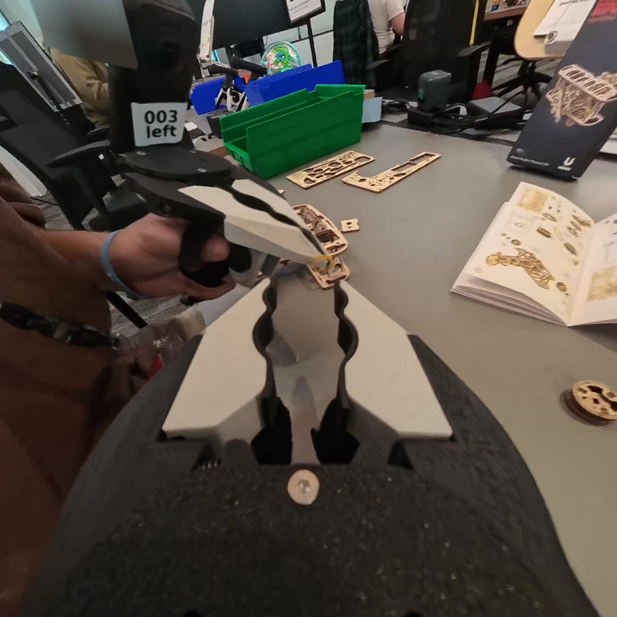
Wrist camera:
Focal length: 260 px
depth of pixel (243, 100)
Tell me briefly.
The distance between the lens and pixel (243, 100) is 40.3in.
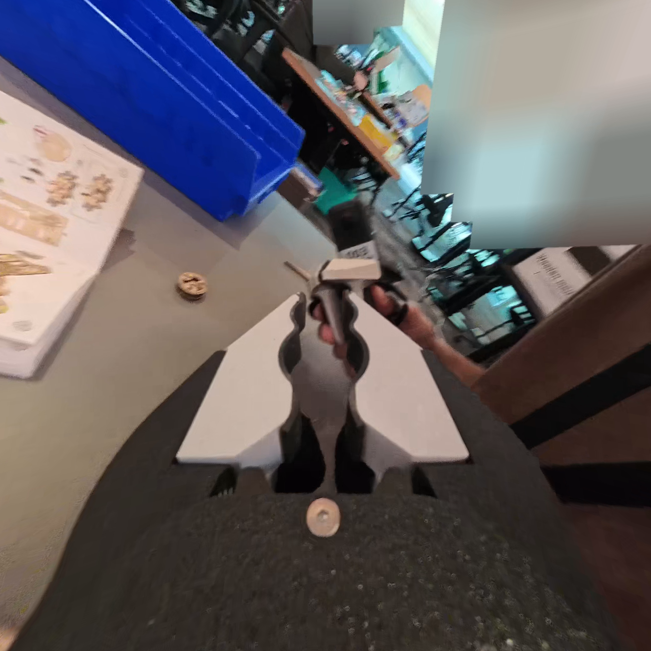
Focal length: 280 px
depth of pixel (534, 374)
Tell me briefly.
The distance between the lens and pixel (534, 374) is 9.3in.
